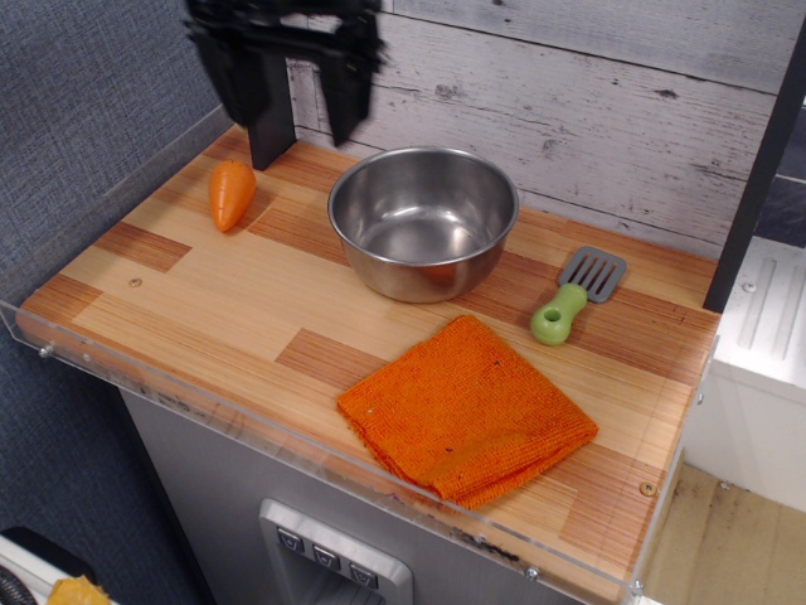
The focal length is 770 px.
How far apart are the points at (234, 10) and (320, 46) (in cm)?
5.5
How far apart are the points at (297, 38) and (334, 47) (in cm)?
2.5
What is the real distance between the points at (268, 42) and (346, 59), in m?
0.045
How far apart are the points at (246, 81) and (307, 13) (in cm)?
6.8
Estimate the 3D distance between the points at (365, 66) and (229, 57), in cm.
7.1
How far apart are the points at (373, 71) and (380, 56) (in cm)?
0.7
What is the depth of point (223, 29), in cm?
34.6
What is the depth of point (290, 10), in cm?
31.6
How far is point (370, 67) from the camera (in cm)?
32.6
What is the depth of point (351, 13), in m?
0.308
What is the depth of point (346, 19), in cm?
32.7
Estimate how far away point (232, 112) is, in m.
0.373
